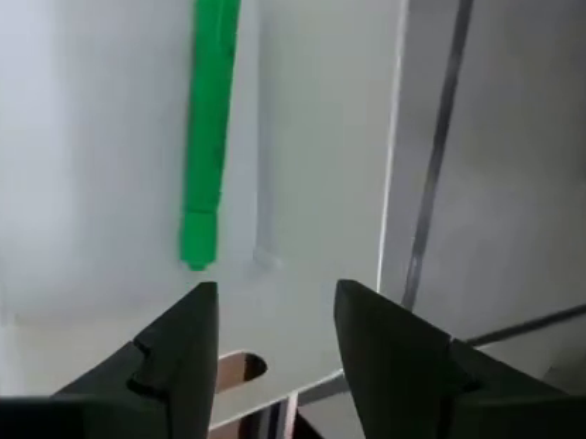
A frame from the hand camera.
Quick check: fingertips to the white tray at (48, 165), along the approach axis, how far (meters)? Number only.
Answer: 0.083
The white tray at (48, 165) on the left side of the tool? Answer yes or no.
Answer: yes
